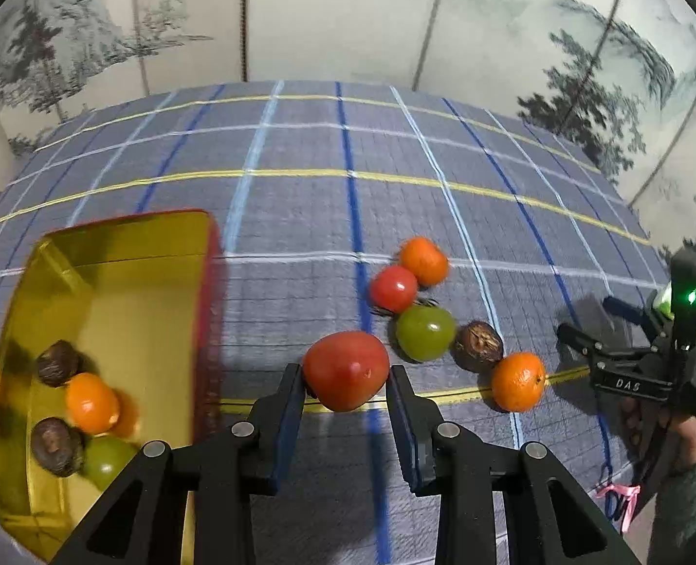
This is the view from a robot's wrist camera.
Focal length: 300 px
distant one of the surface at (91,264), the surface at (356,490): The surface at (91,264)
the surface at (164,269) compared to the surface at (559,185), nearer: The surface at (164,269)
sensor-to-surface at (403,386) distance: 10.0 centimetres
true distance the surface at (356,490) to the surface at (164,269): 20.3 centimetres
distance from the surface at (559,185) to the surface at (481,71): 53.1 centimetres
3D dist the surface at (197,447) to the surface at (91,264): 22.8 centimetres
